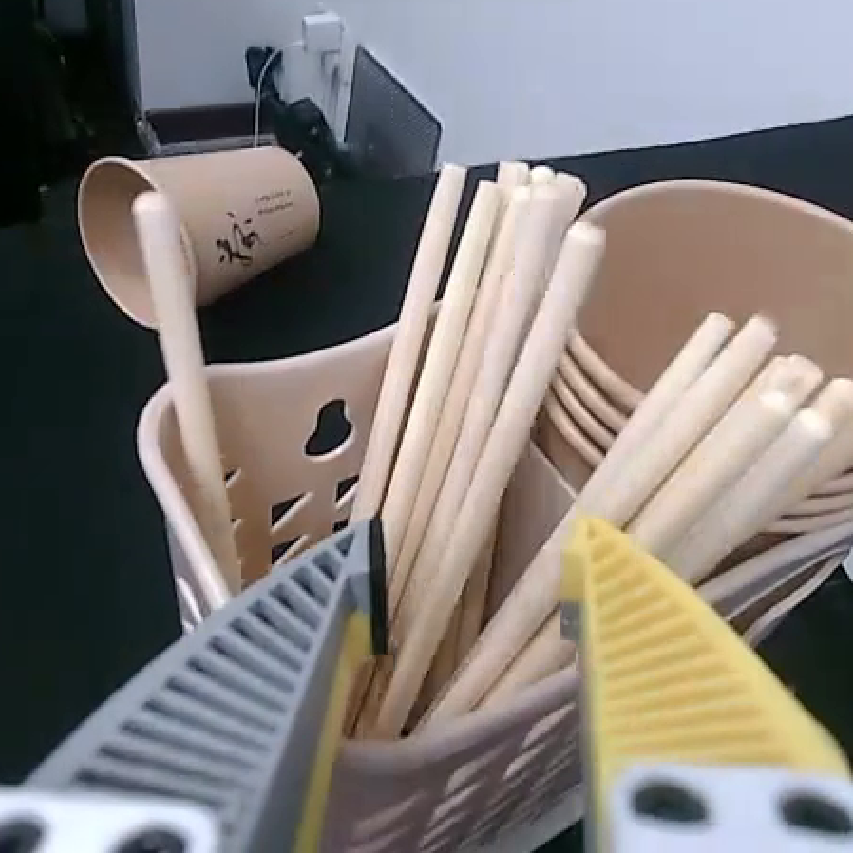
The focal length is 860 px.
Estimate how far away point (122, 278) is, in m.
0.380
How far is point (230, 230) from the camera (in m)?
0.358
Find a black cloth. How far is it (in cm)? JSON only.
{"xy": [12, 597], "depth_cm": 28.4}
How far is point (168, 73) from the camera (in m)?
1.432
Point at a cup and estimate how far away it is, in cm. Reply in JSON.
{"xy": [246, 206], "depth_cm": 36.4}
